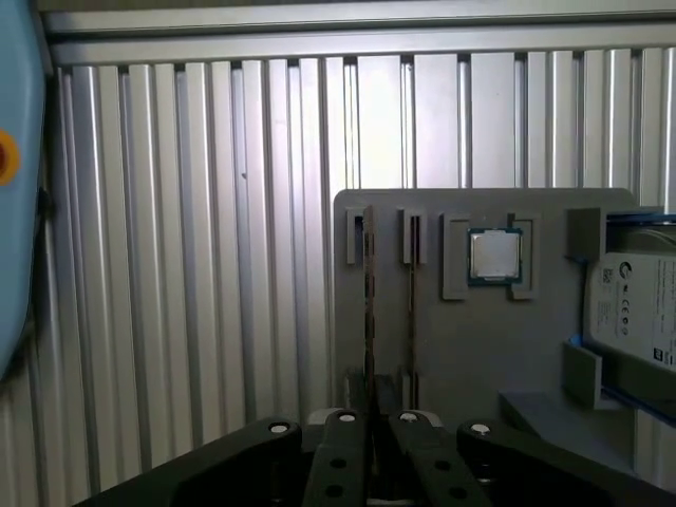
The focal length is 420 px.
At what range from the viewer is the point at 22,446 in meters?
0.307

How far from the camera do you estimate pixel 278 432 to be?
0.343ft

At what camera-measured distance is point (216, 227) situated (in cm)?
29.5

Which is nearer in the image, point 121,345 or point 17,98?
point 17,98

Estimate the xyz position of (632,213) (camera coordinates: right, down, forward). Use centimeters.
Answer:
(17.0, -2.6, 24.0)

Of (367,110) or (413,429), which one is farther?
(367,110)

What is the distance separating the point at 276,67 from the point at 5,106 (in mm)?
169

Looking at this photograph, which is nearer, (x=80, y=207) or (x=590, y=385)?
(x=590, y=385)

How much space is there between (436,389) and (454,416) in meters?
0.024

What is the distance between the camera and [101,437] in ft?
1.003

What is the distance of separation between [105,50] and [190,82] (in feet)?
0.212

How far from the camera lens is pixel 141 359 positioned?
30.3 cm

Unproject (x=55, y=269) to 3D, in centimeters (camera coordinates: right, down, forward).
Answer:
(-20.5, 0.9, 29.9)

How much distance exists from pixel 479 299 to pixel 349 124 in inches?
5.95

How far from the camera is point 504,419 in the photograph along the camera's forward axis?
0.294 m

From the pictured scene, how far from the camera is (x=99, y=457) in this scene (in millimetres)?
306

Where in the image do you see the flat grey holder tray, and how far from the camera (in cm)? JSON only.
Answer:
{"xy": [465, 360], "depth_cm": 29.2}

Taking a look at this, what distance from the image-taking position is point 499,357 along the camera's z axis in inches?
11.45
